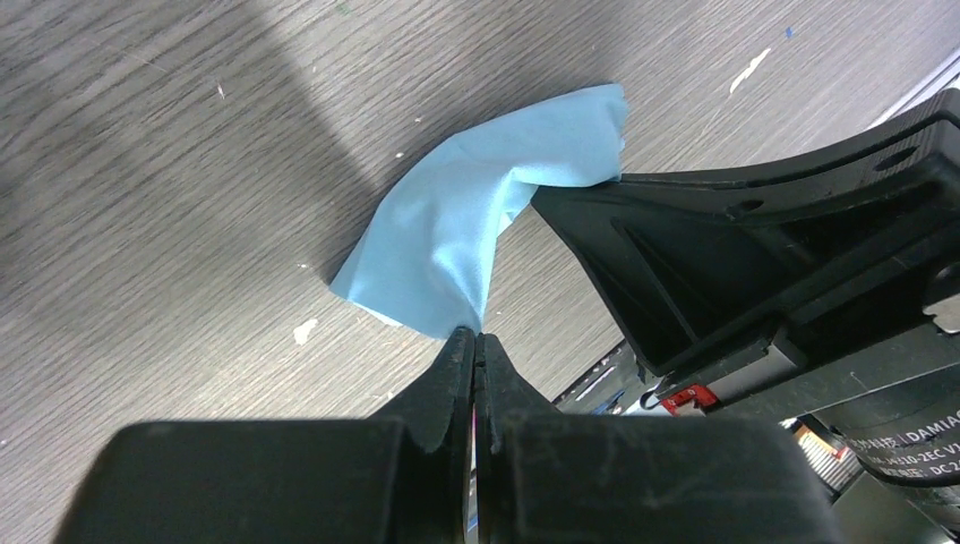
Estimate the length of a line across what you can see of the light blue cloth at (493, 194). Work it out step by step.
Real span ≈ 10.5 cm
Edge pixels: (385, 316), (589, 89)
Span in pixels = sqrt((589 - 385)^2 + (316 - 89)^2) = 305 px
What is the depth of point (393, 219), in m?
0.15
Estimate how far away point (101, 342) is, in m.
0.13
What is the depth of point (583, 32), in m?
0.16
